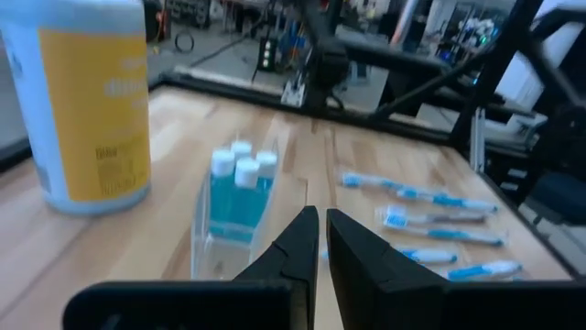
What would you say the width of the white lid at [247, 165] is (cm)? Roughly 2.1 cm
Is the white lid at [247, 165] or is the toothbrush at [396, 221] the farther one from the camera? The toothbrush
